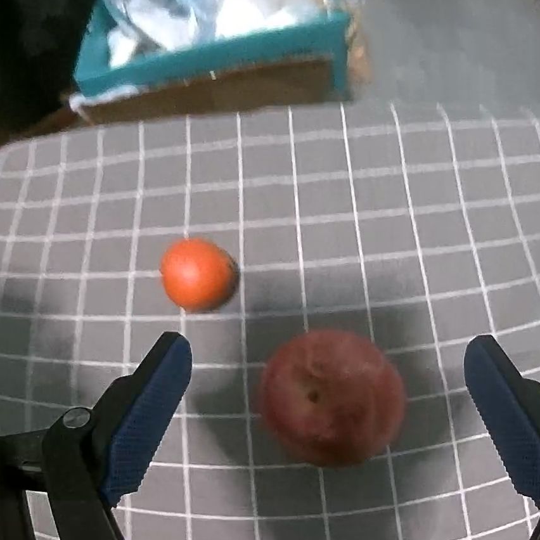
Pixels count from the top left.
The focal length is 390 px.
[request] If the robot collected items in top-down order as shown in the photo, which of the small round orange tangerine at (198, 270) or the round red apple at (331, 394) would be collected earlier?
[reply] the small round orange tangerine
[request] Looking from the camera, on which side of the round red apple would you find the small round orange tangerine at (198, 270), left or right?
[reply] left
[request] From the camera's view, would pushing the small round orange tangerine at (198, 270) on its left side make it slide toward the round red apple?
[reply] yes
